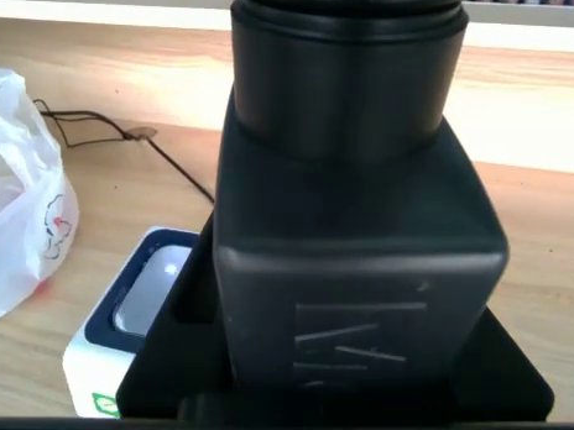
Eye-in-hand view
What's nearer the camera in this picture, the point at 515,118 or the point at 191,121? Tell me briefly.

the point at 515,118

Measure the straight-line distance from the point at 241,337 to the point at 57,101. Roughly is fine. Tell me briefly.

Around 26 in, point to point.

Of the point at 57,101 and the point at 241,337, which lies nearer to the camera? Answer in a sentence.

The point at 241,337 is nearer.

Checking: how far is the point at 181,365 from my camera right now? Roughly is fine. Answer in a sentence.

The point at 181,365 sits about 3 in away.

